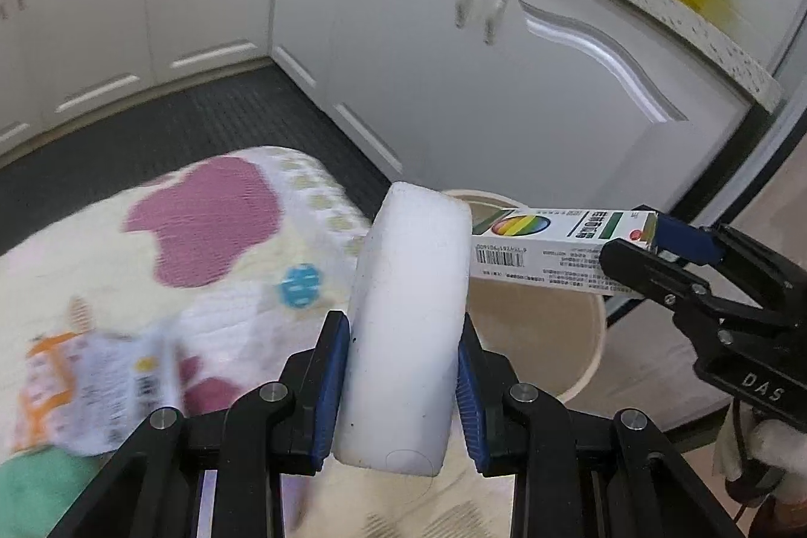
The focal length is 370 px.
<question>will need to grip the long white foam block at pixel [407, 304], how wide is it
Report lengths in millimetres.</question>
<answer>About 32mm.</answer>
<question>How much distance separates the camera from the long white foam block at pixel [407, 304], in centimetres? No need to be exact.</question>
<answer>About 10cm.</answer>
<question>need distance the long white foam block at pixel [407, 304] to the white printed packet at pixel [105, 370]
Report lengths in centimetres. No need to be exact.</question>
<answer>About 18cm.</answer>
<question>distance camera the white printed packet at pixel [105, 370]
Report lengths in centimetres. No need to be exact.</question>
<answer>About 15cm.</answer>
